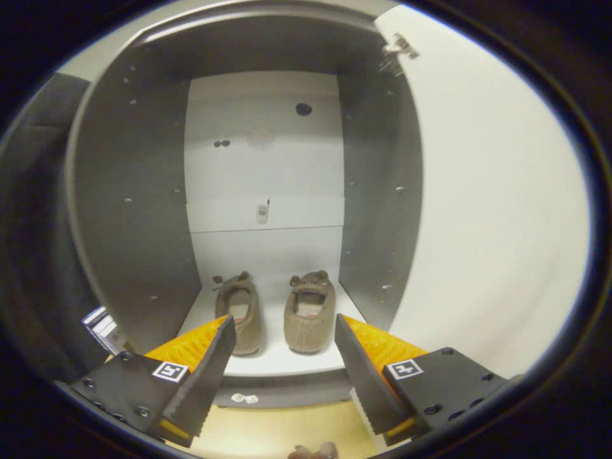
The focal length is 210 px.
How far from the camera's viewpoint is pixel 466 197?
0.490ft

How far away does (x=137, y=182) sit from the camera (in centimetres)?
21.4

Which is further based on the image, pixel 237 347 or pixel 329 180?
pixel 329 180

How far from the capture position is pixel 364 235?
35.8cm

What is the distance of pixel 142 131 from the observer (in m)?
0.20

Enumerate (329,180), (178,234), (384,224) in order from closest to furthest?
(384,224)
(178,234)
(329,180)

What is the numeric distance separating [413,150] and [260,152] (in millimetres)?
324

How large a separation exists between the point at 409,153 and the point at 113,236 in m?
0.35

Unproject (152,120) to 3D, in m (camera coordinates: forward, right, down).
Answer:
(0.221, -0.240, -0.206)

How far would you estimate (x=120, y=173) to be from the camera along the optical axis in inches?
6.77

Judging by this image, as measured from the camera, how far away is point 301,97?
401mm

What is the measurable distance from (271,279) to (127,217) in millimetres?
365

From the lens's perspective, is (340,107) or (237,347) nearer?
(237,347)

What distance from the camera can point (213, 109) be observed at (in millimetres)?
368

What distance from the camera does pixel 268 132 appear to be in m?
0.41

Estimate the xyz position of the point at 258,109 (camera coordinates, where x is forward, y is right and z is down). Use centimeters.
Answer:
(39.2, -10.0, -31.2)

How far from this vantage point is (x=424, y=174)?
7.22 inches

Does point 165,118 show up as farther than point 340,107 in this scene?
No

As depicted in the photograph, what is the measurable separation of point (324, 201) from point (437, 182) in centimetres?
30.5

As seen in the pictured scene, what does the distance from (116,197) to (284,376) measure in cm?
35.2

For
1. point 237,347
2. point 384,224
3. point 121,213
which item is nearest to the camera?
point 121,213

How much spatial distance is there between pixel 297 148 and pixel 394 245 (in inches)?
12.47

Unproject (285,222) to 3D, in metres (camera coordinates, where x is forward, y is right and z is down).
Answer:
(0.461, -0.044, -0.019)
